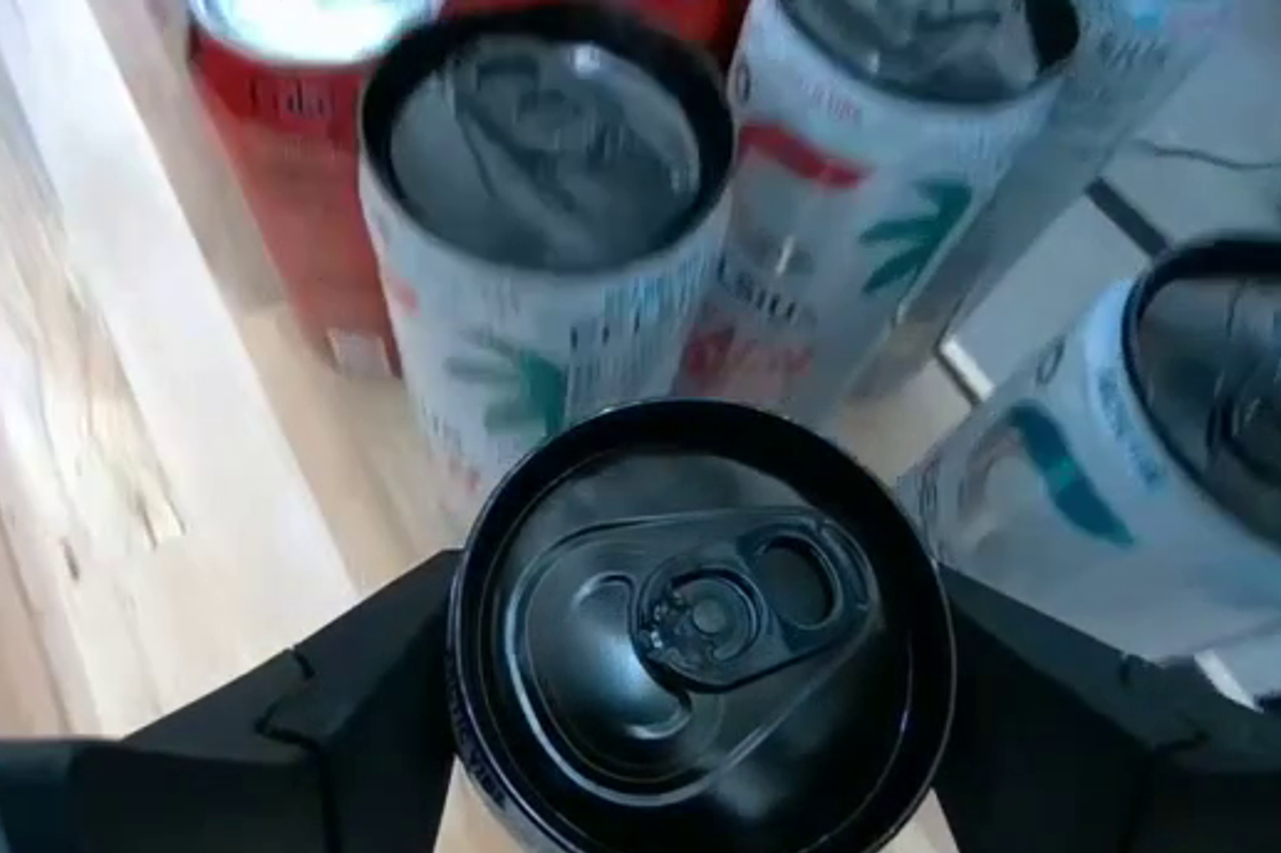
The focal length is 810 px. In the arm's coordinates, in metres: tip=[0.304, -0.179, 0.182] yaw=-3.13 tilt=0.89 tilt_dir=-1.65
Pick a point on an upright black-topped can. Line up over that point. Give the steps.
Upright black-topped can: pixel (702, 650)
Going straight down, the gripper lands at: (686, 588)
Offset right in the picture ≈ -0.001 m
Offset up in the picture ≈ -0.014 m
Picture right, in the arm's axes = (cos(yaw), sin(yaw)) = (cos(-3.13), sin(-3.13)) = (-1.000, -0.012)
Picture up, in the arm's axes = (-sin(yaw), cos(yaw)) = (0.012, -1.000)
Move = offset right × picture right + offset up × picture up = -0.001 × (-1.000, -0.012) + (-0.014) × (0.012, -1.000) = (0.001, 0.014) m
Goal = tip + move = (0.304, -0.179) + (0.001, 0.014) = (0.305, -0.165) m
Distance to move = √(0.001² + 0.014²) = 0.014 m
Already lined up (within 0.02 m)? 0.014 < 0.02, so yes
